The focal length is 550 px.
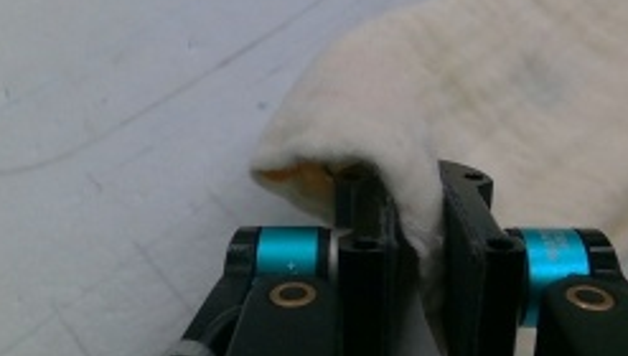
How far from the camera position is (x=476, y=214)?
0.272 ft

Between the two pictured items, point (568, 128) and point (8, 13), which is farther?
point (8, 13)

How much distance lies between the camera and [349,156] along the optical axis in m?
0.090

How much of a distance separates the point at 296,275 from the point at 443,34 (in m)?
0.085

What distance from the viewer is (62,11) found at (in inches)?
6.35

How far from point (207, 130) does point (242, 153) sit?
0.012 m

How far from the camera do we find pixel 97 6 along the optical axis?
16.3cm

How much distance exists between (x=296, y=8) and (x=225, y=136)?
49 mm

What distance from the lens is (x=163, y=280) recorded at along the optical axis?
0.117 m

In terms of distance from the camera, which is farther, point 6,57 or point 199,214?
point 6,57

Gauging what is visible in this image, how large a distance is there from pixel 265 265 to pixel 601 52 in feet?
0.346

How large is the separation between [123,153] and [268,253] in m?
0.066

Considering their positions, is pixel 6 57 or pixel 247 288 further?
pixel 6 57

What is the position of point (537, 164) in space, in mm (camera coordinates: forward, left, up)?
(114, -48, 3)

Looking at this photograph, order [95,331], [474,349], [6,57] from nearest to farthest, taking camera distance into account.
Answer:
[474,349], [95,331], [6,57]

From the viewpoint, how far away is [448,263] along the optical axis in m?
0.089

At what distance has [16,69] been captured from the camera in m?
0.149

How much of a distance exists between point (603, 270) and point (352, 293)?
0.114ft

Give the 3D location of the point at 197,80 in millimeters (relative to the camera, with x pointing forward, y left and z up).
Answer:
(147, 30, 26)

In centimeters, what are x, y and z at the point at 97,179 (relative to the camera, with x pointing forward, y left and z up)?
(13.1, 5.0, 0.0)

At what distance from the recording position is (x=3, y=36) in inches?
6.14

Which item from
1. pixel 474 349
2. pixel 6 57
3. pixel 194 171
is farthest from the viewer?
pixel 6 57

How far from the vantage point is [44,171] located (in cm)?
13.2
